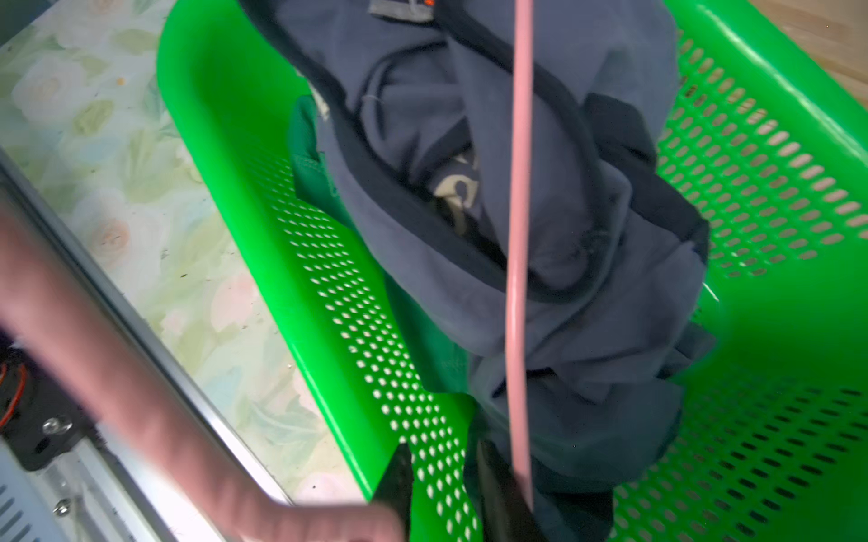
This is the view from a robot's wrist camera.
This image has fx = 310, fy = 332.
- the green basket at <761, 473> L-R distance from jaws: Right 145 millimeters.
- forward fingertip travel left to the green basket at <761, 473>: 25 millimeters.
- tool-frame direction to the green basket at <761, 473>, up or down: Down.
